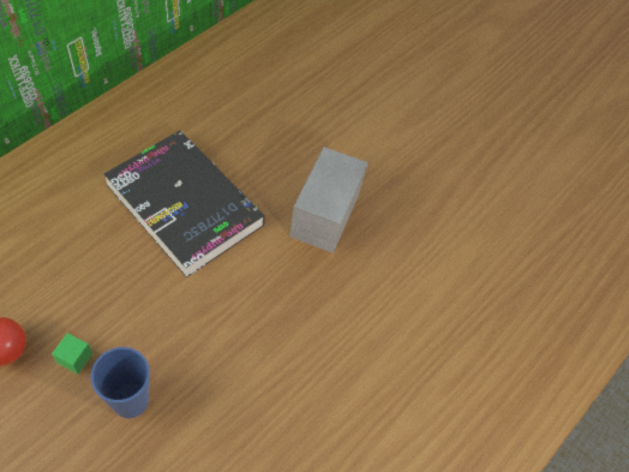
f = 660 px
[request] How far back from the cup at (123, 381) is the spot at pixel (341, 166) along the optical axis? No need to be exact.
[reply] 15 cm.
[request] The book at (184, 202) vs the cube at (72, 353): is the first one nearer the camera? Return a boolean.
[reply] False
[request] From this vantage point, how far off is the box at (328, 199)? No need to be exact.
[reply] 95 cm.
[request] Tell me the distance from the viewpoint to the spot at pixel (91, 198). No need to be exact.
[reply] 100 cm.
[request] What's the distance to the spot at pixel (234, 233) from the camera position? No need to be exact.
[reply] 96 cm.
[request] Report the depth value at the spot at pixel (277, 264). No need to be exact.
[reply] 97 cm.
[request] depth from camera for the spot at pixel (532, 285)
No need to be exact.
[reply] 100 cm.
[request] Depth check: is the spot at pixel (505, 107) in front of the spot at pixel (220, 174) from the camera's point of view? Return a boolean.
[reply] False
